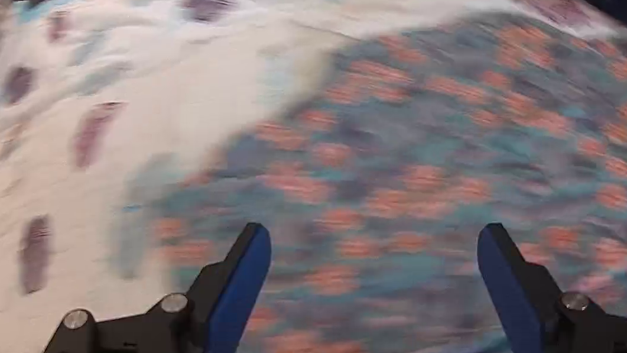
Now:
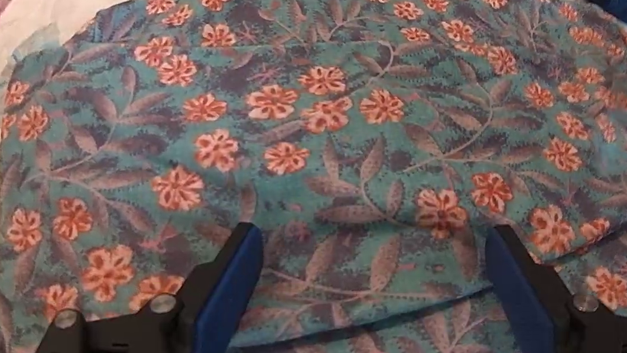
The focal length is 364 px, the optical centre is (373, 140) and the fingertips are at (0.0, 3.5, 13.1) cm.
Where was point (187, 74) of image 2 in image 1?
[316, 192]
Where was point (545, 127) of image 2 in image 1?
[597, 176]
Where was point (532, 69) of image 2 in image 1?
[582, 125]
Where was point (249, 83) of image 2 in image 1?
[369, 191]
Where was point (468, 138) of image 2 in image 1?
[539, 202]
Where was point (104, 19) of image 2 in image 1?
[227, 154]
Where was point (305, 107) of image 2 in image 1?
[415, 203]
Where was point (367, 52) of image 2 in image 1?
[453, 147]
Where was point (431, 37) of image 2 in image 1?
[497, 117]
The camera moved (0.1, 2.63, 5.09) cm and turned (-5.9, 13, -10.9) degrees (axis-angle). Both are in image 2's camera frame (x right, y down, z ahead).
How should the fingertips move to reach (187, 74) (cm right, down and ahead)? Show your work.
Match in image 1: (316, 192)
Lens distortion: too large to triangulate
Depth by eye ≈ 13.9 cm
Right of the camera ≈ -8.0 cm
Down from the camera ≈ -2.8 cm
Offset = (right, down, depth) − fingertips = (-8.0, -2.8, 13.9) − (0.0, 3.5, 13.1) = (-8.0, -6.3, 0.8) cm
Is that point where the fingertips would close? no
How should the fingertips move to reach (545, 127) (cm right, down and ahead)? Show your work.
Match in image 1: (597, 176)
Lens distortion: too large to triangulate
Depth by eye ≈ 15.2 cm
Right of the camera ≈ 7.8 cm
Down from the camera ≈ -0.6 cm
Offset = (right, down, depth) − fingertips = (7.8, -0.6, 15.2) − (0.0, 3.5, 13.1) = (7.8, -4.1, 2.1) cm
Is that point where the fingertips would close? no
